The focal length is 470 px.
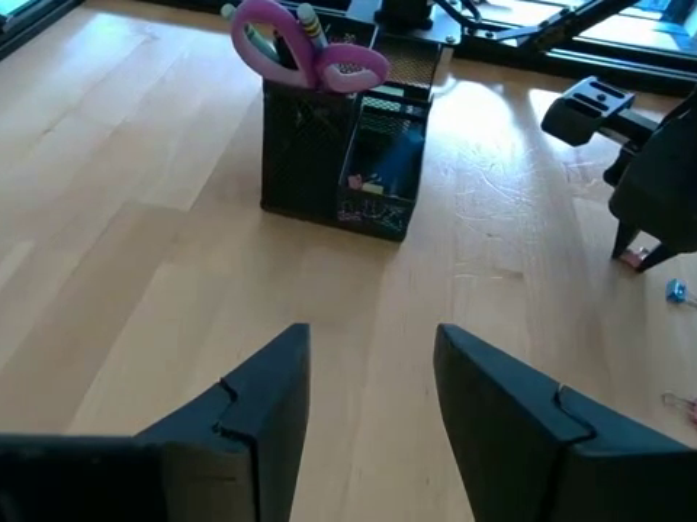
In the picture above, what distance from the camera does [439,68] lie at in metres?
0.507

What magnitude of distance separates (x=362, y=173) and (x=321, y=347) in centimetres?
12.5

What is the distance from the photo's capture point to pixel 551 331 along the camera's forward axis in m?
0.302

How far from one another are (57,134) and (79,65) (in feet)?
0.360

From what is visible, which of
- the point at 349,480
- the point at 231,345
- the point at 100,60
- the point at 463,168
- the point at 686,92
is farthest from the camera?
the point at 686,92

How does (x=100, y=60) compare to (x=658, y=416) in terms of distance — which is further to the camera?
(x=100, y=60)

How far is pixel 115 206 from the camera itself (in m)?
0.320

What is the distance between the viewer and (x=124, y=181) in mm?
336

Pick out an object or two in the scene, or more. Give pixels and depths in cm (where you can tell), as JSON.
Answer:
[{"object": "organizer", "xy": [352, 145]}, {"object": "scissors", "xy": [305, 47], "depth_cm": 21.8}]

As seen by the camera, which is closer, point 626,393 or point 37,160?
point 626,393

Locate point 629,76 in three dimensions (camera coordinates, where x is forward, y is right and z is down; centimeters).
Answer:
(52.5, 30.3, -20.1)

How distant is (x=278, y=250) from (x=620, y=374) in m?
0.225

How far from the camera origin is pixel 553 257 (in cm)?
34.6

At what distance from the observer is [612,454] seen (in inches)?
2.01

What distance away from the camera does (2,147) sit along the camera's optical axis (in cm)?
34.1

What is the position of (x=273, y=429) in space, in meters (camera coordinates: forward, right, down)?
(0.069, -0.011, 0.025)

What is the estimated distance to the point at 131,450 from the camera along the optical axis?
0.110 feet

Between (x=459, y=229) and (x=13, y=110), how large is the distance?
0.374 meters
